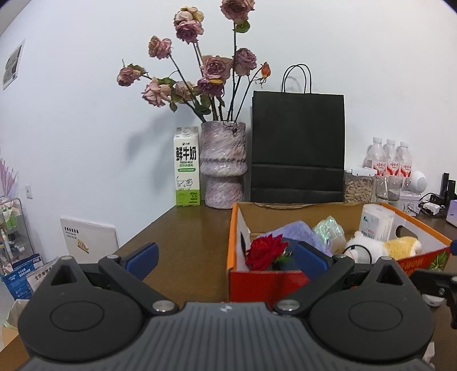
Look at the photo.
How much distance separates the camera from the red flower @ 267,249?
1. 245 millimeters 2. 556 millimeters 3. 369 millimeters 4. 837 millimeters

1

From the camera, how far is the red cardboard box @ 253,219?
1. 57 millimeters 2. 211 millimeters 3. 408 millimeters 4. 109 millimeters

3

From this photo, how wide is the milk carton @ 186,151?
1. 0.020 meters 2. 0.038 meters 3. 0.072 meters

3

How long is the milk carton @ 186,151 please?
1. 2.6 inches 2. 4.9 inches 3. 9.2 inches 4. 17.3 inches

3

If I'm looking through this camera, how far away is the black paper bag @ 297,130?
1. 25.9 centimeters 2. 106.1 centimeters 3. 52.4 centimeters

3

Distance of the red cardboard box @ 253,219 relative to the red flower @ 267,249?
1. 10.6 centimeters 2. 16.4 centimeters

2

